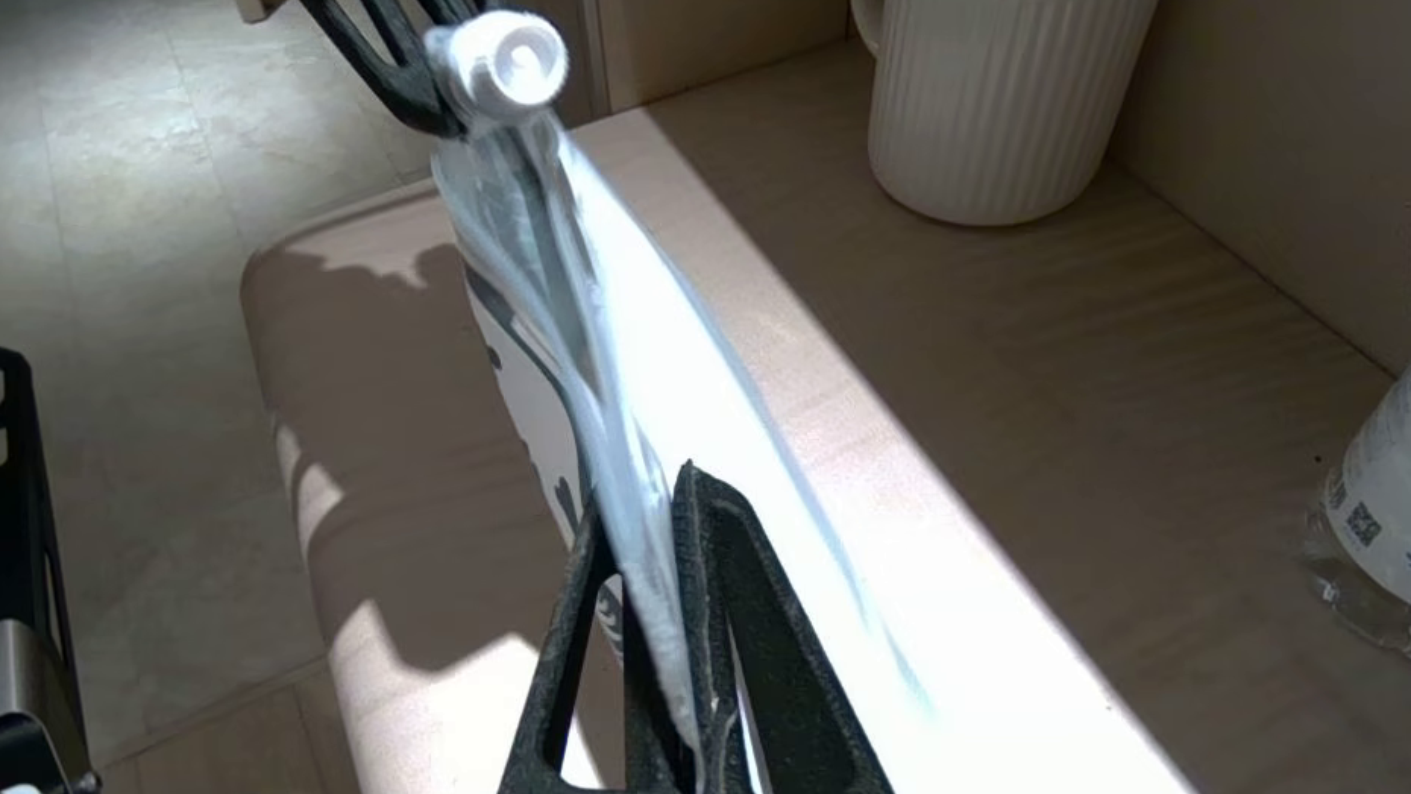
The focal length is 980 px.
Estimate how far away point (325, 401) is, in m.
0.383
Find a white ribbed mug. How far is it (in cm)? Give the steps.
Pixel: (1005, 53)
Edges: (873, 102), (1120, 102)
Size in pixels = 1120 - 873 = 247 px
Real size ≈ 8.7 cm
Distance from the camera = focal length × real size / size in pixels = 980 × 8.7 / 247 = 34.5 cm
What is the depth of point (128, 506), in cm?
145.2
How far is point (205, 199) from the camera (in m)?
1.911
